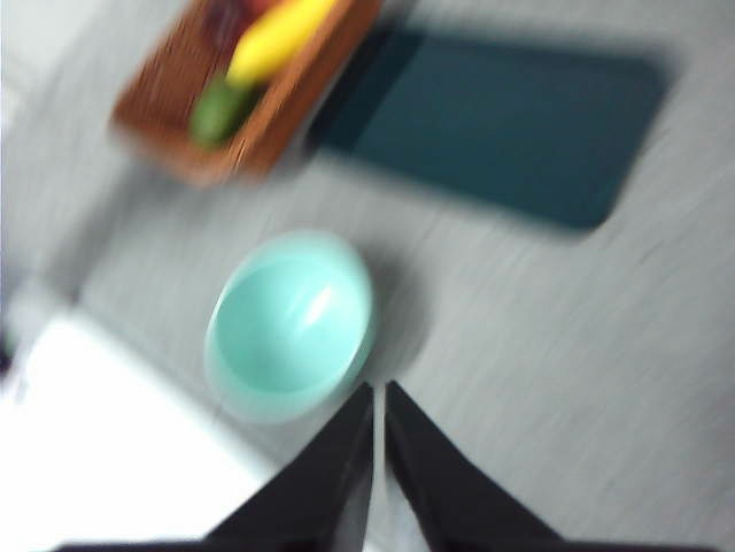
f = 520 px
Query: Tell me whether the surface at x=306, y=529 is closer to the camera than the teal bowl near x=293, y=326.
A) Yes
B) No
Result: A
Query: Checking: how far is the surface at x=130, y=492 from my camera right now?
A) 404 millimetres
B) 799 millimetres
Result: A
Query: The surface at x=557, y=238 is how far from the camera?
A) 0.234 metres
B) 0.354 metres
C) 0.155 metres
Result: B
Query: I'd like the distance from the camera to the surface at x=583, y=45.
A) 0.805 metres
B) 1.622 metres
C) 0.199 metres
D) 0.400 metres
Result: D
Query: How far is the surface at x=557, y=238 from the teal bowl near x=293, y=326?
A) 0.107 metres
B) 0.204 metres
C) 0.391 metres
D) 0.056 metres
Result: B
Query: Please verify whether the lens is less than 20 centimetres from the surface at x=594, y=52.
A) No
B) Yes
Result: A
